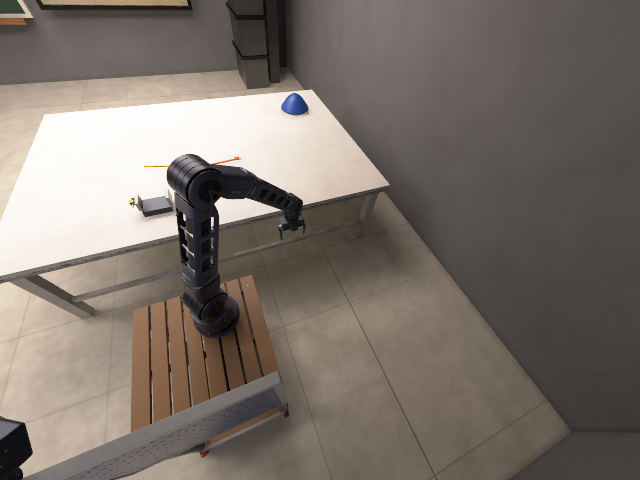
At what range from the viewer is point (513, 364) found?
197.8 cm

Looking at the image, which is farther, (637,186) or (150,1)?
(150,1)

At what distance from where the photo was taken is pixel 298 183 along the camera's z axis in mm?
1944

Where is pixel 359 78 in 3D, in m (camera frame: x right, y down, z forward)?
(0.466, -1.906, 2.950)

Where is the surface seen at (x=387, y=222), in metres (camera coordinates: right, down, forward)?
(0.751, -0.195, 2.780)

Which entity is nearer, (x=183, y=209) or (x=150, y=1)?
(x=183, y=209)

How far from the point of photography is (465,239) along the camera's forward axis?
2.149 metres

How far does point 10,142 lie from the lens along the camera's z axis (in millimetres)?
3071

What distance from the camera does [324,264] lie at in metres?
2.389

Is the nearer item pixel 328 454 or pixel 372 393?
pixel 328 454

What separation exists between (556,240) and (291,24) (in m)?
5.101

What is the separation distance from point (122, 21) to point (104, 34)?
34.9 cm

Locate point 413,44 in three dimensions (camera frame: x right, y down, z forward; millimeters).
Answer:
(793, -1659, 2121)

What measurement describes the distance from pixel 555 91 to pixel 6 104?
6.230m

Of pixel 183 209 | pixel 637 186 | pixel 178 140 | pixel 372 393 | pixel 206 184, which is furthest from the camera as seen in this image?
pixel 178 140

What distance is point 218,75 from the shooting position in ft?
15.283

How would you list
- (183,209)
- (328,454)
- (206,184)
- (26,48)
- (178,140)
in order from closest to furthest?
(206,184)
(183,209)
(328,454)
(178,140)
(26,48)

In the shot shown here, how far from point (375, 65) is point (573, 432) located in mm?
3489

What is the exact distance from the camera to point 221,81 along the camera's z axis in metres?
4.521

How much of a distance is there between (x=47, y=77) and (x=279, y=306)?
5402 mm

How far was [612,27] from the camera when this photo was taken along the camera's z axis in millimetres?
1116

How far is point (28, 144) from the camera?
3.076 meters

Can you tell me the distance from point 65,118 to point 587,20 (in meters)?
3.657
